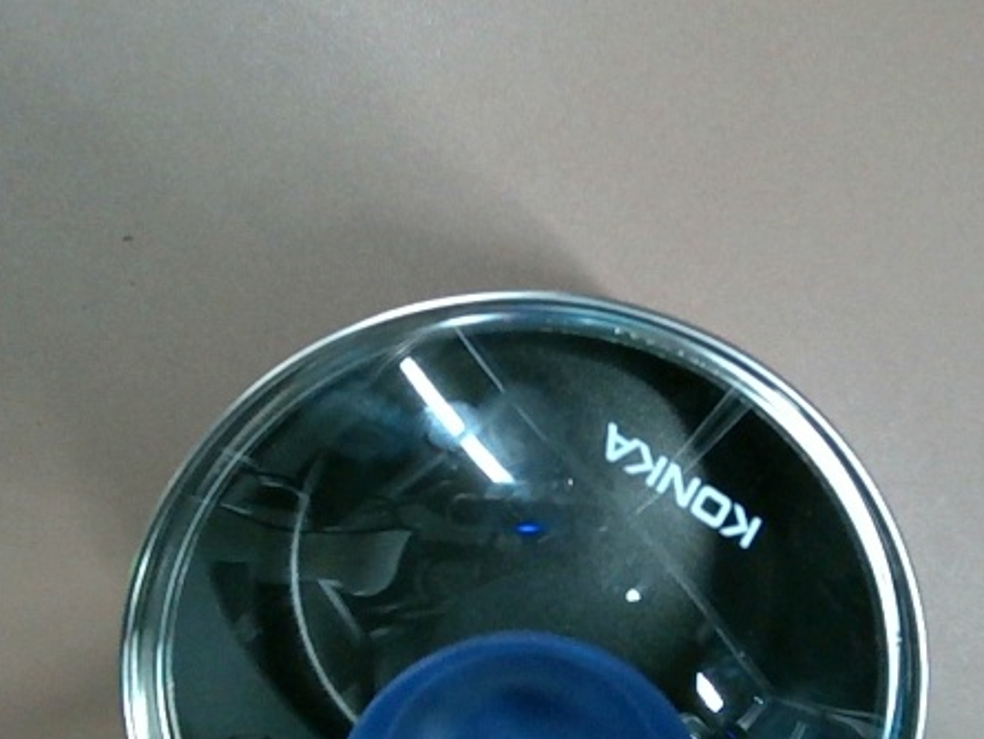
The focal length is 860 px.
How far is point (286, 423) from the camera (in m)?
0.180
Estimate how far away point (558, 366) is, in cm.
22.1
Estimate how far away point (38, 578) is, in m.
0.260
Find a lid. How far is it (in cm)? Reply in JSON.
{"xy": [480, 465], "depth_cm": 23.0}
